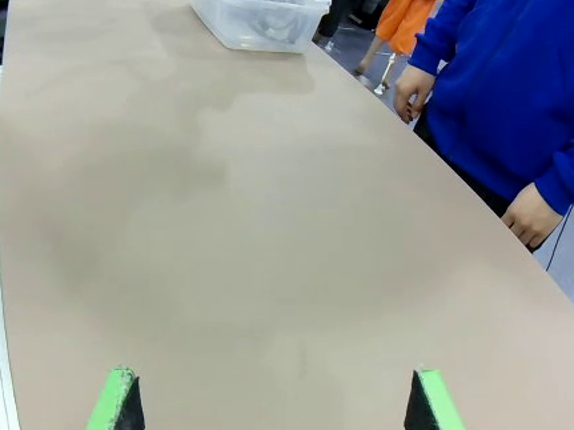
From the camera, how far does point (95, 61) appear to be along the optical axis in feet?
2.261

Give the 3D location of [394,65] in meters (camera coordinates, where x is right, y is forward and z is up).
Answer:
(0.852, 3.623, 1.180)

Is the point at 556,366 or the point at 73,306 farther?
the point at 556,366

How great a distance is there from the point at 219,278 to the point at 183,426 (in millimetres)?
145

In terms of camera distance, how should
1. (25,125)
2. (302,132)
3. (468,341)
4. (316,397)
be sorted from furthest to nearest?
(302,132) > (25,125) > (468,341) > (316,397)

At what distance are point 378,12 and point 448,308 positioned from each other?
3946mm

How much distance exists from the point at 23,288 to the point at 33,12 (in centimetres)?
72.2

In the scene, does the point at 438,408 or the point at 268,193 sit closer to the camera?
the point at 438,408

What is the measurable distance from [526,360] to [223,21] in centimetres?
69.6

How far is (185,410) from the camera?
317 millimetres

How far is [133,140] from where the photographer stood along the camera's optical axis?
548 mm

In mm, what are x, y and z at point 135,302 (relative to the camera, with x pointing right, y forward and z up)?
(-124, 375, -71)

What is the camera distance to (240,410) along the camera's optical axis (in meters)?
0.328

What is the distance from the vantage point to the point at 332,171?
59.6 centimetres

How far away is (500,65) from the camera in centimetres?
77.7

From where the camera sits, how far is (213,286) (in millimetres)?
411

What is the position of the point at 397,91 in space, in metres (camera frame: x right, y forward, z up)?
(0.250, 1.048, 0.281)

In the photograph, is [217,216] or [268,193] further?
[268,193]

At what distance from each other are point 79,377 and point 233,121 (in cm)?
40.6

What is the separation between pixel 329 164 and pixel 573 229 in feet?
8.296

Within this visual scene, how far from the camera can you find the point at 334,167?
0.606 metres

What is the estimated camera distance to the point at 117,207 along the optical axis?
455mm

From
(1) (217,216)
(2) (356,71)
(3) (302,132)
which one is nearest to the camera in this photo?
(1) (217,216)
